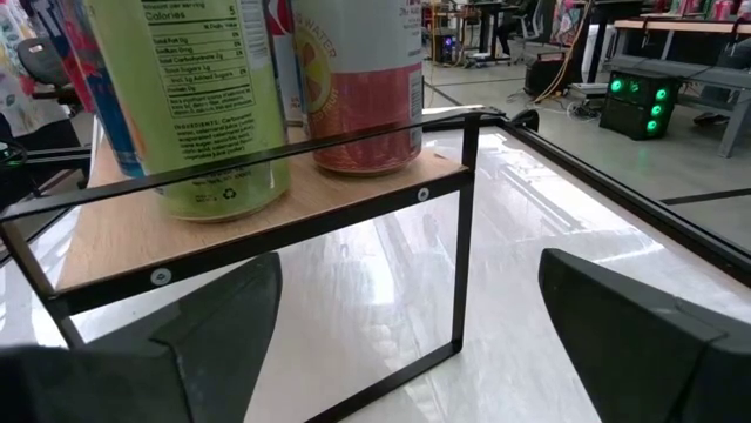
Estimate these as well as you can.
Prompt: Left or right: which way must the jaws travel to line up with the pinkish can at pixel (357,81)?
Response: left

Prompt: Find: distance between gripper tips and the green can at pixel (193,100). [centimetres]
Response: 10.8 cm

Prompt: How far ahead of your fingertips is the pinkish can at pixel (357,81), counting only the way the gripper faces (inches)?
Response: 3.8 in

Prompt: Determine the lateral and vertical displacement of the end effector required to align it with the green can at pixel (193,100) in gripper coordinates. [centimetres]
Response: 8.1 cm to the left and 4.4 cm up

